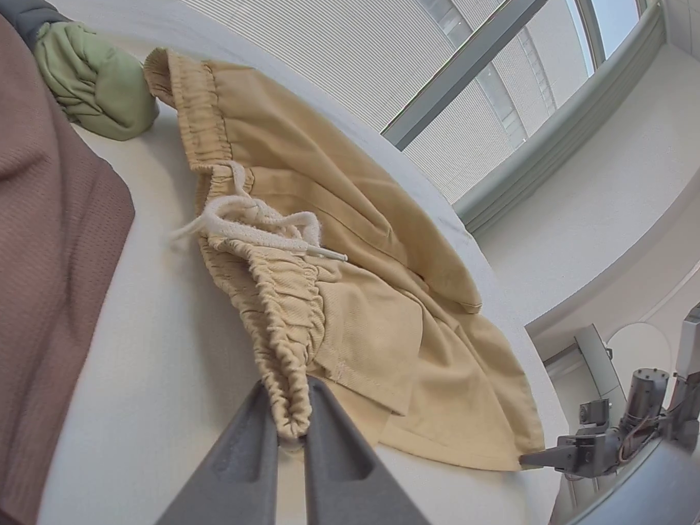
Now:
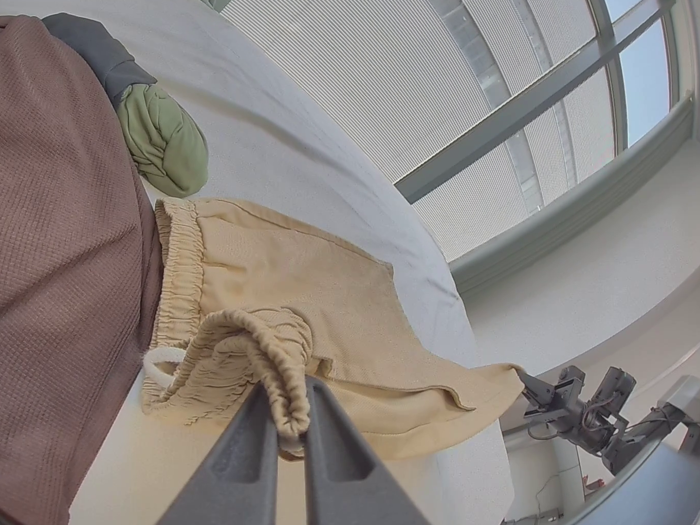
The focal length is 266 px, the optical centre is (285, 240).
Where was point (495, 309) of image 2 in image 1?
[505, 245]
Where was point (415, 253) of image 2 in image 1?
[420, 194]
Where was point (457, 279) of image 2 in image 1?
[462, 220]
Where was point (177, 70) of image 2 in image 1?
[115, 28]
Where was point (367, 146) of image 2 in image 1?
[343, 99]
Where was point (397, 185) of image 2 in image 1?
[381, 135]
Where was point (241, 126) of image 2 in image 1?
hidden
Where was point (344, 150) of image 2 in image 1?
[321, 101]
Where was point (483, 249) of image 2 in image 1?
[483, 185]
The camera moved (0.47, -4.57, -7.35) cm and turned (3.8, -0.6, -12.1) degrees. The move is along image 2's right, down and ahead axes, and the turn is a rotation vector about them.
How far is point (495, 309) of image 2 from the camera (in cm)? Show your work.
Same point in image 1: (505, 245)
Lens distortion: too large to triangulate
Depth ≈ 159.5 cm
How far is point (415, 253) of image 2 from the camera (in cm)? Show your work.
Same point in image 1: (420, 194)
Lens distortion: too large to triangulate
Depth ≈ 85.3 cm
